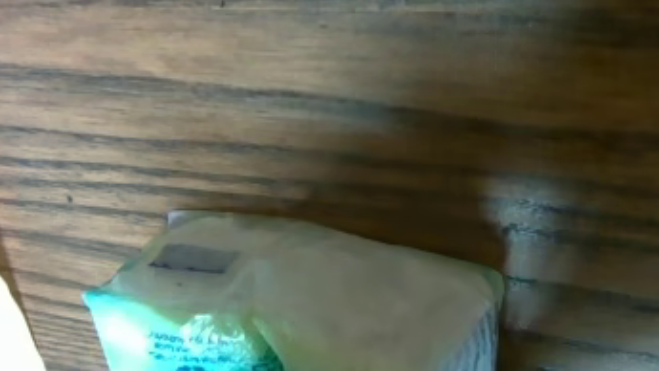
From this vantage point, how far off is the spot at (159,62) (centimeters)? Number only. 8.6
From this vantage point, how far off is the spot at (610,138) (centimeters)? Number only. 6.8
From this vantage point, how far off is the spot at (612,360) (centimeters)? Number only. 8.3
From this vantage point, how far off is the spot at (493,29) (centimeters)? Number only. 6.7
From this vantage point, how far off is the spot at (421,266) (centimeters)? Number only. 8.4
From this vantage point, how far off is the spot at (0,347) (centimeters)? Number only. 13.4
